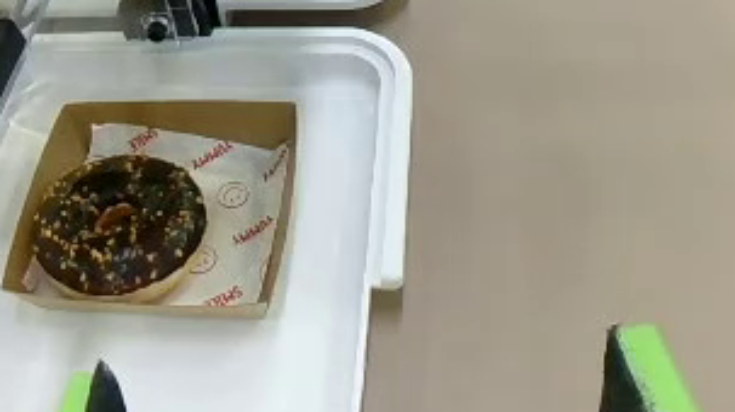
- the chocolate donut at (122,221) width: 9.0cm
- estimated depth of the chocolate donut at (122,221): 45.1cm
